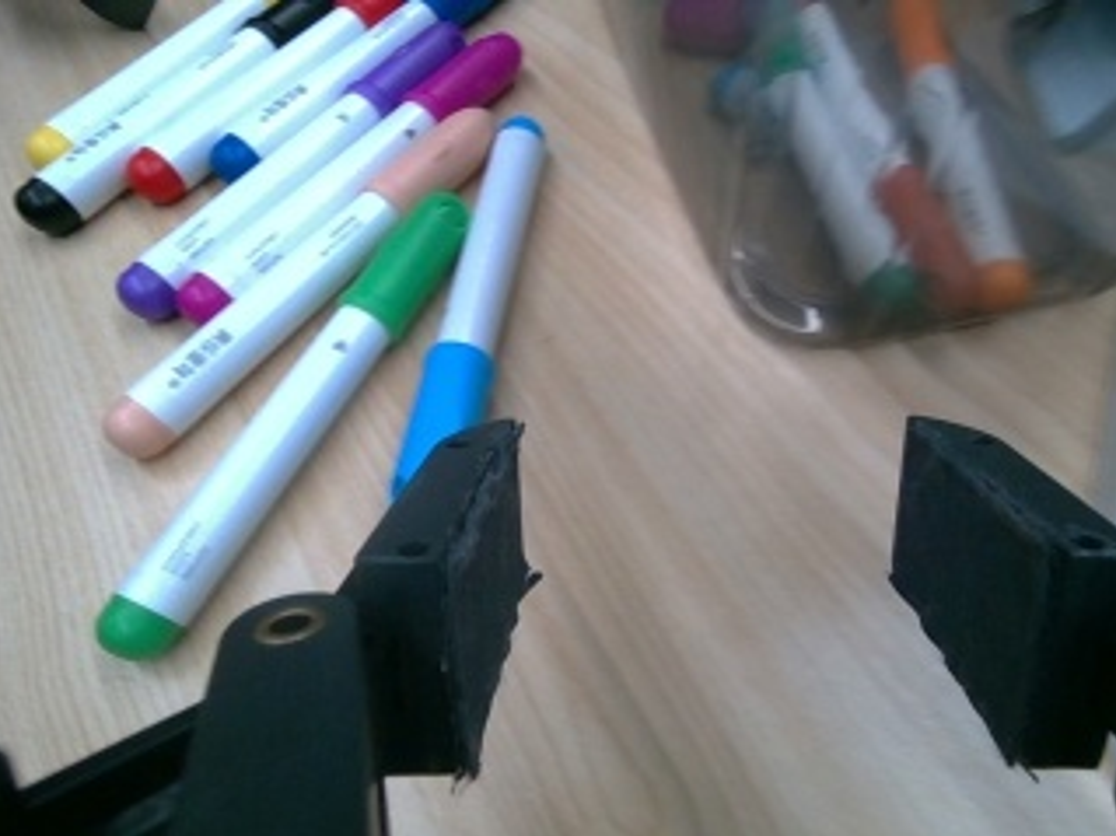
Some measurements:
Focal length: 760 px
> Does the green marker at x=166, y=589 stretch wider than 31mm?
no
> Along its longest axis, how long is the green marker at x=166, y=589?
roughly 134mm
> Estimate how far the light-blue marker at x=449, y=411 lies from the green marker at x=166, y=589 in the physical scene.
roughly 67mm
